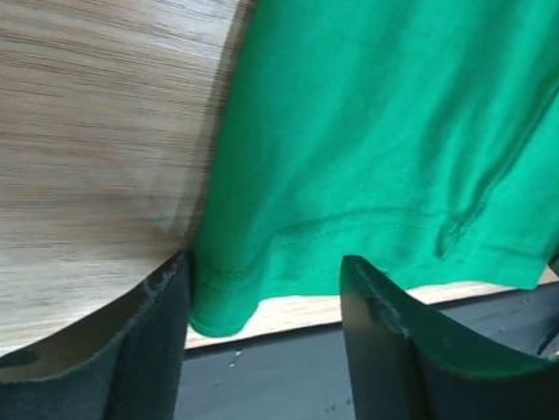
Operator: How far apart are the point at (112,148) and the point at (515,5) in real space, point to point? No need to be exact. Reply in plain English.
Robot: distance from the point at (112,148) to the point at (515,5) is roughly 5 in
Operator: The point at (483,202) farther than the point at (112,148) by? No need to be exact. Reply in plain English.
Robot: Behind the point at (112,148), at a greater camera distance, sits the point at (483,202), by 3 in.
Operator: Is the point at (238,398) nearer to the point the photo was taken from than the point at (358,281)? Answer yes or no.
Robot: no
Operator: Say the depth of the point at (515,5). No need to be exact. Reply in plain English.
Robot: The point at (515,5) is at a depth of 6 in.
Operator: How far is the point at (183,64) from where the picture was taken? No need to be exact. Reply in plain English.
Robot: From the lens, the point at (183,64) is about 4 in away.
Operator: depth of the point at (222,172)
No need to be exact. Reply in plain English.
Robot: Seen from the camera, the point at (222,172) lies at a depth of 5 in.
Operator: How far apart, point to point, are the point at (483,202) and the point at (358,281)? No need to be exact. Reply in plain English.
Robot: The distance from the point at (483,202) to the point at (358,281) is 4 in.
